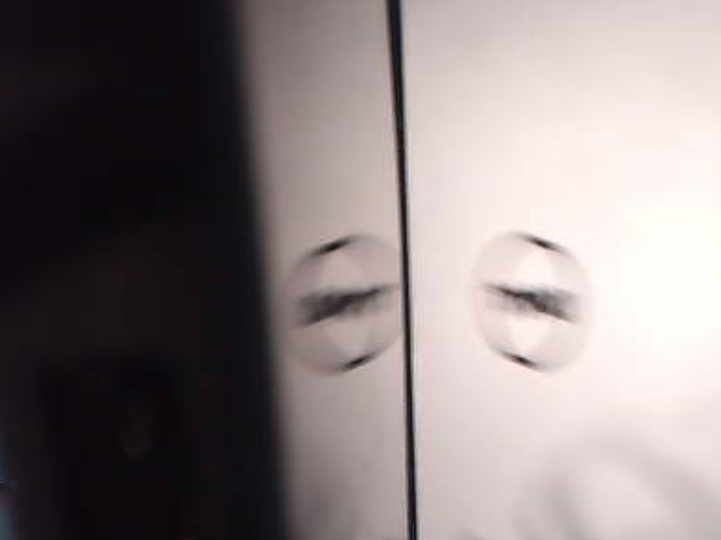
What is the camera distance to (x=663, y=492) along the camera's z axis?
0.712ft

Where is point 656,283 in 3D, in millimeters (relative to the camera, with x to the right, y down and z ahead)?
(79, 3, 223)

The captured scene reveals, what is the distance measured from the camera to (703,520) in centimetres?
20.7

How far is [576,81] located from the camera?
25.1 cm

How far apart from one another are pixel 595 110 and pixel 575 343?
6.8 centimetres

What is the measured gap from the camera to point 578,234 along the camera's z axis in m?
0.248

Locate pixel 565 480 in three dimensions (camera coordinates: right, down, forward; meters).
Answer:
(0.061, 0.063, 0.247)

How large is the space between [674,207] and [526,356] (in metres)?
0.069

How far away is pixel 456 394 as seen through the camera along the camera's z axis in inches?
11.49

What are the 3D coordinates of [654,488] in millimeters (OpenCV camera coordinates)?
(78, 58, 220)

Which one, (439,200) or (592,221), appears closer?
(592,221)

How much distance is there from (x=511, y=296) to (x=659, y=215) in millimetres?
62

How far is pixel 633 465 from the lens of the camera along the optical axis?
0.226 metres

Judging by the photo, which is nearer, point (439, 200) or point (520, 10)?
point (520, 10)

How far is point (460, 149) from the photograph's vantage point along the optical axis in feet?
0.972

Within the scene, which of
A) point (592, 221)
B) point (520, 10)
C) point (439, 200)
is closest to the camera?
point (592, 221)

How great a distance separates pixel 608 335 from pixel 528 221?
0.049 m

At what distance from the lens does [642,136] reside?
0.230m

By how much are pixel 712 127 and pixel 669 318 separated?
0.050 metres

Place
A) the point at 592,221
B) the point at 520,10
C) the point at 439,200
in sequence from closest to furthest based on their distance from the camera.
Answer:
the point at 592,221 → the point at 520,10 → the point at 439,200

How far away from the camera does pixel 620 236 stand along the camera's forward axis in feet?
0.769
